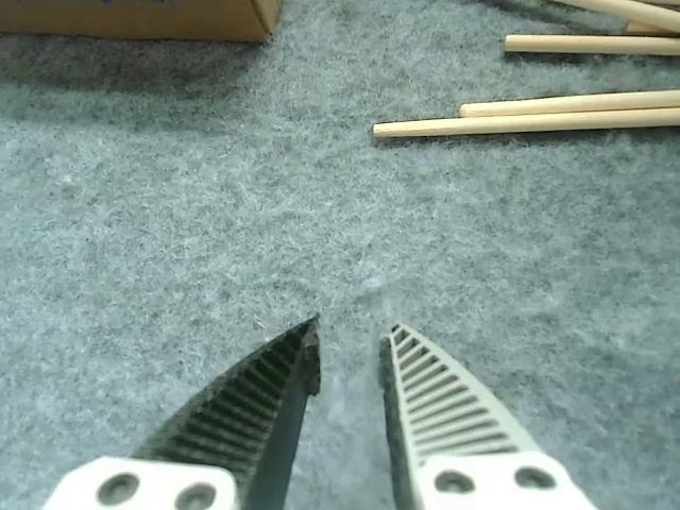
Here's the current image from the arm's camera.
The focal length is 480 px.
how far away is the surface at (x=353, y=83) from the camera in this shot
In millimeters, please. 183 mm from the camera.
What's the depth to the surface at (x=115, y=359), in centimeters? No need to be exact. Approximately 17 cm.
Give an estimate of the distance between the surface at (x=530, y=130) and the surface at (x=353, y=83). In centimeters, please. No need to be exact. Around 7 cm, point to point.
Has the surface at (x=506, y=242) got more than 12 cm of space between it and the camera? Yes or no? yes
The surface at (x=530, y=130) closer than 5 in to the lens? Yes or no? no
